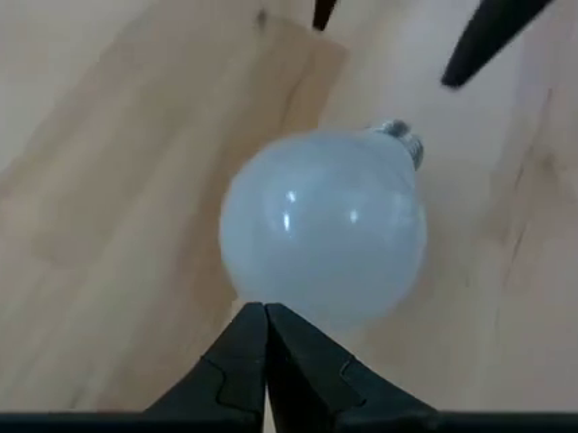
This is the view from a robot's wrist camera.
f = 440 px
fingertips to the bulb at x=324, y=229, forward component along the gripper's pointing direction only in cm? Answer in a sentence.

Measured along the approach axis, the fingertips are short of the bulb at x=324, y=229 by 1.2 cm.

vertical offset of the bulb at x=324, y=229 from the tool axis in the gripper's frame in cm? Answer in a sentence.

In the gripper's frame, the bulb at x=324, y=229 sits relative to its pointing line, up or down, at 2.0 cm up.

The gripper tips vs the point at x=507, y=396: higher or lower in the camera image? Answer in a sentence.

The gripper tips are higher in the camera image.

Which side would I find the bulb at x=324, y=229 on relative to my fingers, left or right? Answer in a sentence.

Relative to my fingers, the bulb at x=324, y=229 is on my right.

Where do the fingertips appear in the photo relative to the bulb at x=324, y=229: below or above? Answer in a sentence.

The fingertips appear below the bulb at x=324, y=229 in the photo.

